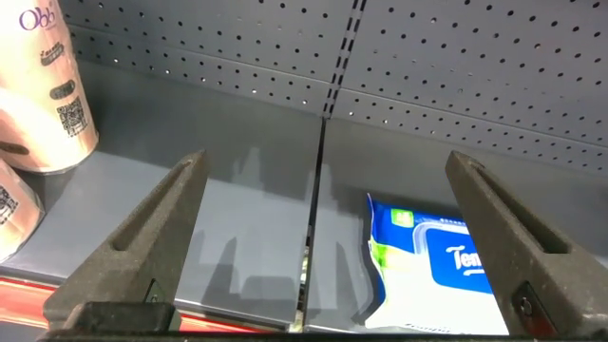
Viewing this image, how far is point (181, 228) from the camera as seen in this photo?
0.101 meters

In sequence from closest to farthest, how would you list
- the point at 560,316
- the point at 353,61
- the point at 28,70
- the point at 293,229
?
the point at 560,316
the point at 28,70
the point at 293,229
the point at 353,61

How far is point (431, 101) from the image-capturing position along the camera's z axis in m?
0.437

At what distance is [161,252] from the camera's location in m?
0.086

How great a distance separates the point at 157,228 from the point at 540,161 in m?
0.567

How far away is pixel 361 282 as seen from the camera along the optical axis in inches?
11.87

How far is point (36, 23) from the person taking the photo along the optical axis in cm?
22.9

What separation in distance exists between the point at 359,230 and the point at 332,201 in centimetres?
4.4

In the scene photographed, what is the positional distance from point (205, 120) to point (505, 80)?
38.8cm

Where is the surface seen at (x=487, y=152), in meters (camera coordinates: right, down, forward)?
(0.278, -0.028, 0.482)

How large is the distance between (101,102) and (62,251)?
206 mm

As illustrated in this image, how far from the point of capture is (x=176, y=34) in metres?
0.402

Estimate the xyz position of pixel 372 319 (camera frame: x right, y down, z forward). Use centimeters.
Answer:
(5.4, 12.1, 25.6)

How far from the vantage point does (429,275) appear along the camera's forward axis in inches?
10.61

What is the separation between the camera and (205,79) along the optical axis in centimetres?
44.4

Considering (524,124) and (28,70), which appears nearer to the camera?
(28,70)

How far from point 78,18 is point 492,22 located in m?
0.507

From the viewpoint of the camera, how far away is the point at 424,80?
41.5 cm

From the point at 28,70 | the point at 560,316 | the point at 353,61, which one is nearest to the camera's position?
the point at 560,316

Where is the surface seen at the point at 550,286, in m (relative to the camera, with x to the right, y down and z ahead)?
(0.057, 0.027, 0.074)

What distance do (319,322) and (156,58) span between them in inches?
15.39

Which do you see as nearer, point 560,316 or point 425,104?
point 560,316

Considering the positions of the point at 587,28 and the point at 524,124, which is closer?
the point at 587,28
